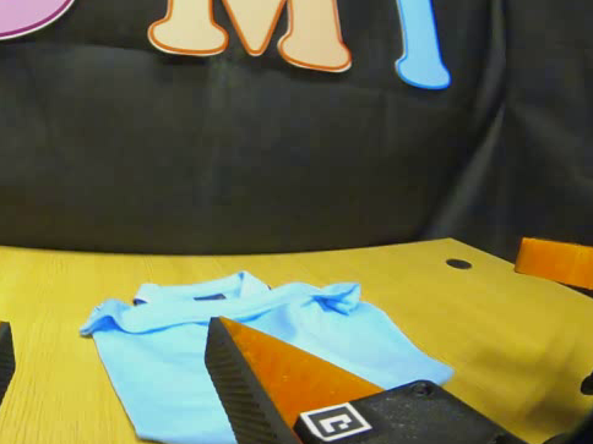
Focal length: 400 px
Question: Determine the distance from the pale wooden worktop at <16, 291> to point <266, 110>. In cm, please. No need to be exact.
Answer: 44 cm

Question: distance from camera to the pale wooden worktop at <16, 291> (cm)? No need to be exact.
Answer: 37 cm

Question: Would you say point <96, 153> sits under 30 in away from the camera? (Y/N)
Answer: Y

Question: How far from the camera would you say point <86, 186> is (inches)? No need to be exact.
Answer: 19 in

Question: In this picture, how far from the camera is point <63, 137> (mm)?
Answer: 431 mm

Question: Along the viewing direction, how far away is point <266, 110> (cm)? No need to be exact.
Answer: 56 cm

